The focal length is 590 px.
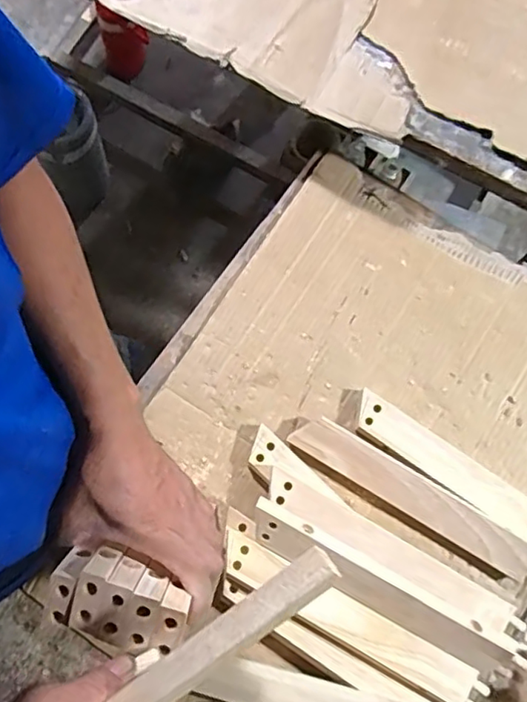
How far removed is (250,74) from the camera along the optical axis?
0.722 metres

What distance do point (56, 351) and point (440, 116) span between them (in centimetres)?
53.7

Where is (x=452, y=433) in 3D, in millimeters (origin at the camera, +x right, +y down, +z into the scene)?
(215, 100, 719)

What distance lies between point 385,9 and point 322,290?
1.150 ft

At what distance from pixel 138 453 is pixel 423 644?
1.271 feet

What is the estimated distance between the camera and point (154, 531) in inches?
16.71

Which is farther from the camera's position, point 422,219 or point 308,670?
point 422,219

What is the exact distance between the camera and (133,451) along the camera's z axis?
44.9 centimetres

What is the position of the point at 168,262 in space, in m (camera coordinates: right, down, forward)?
(-0.257, -0.225, 1.534)

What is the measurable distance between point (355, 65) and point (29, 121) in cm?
48.3

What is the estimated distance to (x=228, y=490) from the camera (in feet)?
2.229

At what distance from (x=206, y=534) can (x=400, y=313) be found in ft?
1.337

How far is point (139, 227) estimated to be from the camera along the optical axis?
5.047ft

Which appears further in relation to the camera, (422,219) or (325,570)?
(422,219)

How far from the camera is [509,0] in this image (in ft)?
2.568

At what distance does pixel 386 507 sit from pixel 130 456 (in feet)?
1.166

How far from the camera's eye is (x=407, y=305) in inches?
29.77

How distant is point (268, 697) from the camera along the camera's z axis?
0.585 meters

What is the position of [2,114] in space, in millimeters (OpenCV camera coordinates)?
(-168, -149, 366)

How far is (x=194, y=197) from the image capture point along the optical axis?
1.559 m

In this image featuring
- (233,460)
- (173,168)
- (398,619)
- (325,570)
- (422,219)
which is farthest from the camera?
(173,168)

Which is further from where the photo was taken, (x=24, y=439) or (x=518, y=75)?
(x=518, y=75)

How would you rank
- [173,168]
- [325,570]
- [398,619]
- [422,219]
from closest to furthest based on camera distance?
[325,570] < [398,619] < [422,219] < [173,168]
